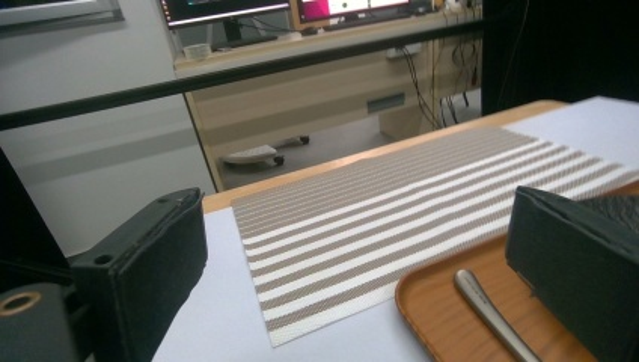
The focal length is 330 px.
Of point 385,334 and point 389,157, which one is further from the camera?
point 389,157

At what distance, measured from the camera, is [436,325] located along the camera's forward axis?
23.9 centimetres

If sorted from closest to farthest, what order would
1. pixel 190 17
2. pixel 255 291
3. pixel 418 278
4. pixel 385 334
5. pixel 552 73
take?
1. pixel 385 334
2. pixel 418 278
3. pixel 255 291
4. pixel 552 73
5. pixel 190 17

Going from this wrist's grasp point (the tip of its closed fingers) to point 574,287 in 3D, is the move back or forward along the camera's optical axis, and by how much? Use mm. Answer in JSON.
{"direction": "back", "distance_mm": 42}

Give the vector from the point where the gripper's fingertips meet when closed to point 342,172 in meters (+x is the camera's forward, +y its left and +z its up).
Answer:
(0.373, -0.024, 0.019)

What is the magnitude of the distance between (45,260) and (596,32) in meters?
2.06

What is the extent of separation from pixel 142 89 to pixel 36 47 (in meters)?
0.45

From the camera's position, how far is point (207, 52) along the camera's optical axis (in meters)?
1.28

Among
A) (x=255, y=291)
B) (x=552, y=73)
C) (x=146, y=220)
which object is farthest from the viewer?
(x=552, y=73)

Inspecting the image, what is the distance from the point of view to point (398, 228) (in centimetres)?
35.0

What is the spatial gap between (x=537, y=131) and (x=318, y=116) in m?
1.13

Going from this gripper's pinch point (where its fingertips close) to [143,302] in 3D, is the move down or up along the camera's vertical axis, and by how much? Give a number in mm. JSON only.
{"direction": "down", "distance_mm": 17}

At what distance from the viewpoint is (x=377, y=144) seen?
2.13 meters

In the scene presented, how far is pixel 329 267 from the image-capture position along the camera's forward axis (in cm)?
31.3

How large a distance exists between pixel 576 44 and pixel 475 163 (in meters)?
1.20

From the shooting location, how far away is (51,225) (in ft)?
4.17

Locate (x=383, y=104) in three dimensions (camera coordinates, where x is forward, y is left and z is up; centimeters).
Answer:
(165.2, -31.8, 38.0)

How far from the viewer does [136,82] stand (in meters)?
1.20

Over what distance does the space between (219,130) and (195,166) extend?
0.612 ft

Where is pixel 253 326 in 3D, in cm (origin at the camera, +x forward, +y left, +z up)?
(26.5, 5.4, -11.9)

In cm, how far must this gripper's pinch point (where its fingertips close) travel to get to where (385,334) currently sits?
17.2

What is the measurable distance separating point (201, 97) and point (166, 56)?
196 mm

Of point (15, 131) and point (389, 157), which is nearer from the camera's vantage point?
point (389, 157)

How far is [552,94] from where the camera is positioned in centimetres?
138.4

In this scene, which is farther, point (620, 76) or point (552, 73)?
point (552, 73)

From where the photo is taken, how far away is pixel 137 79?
1.20m

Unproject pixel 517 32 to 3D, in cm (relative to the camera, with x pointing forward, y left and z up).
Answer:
(130.9, -79.6, 59.6)
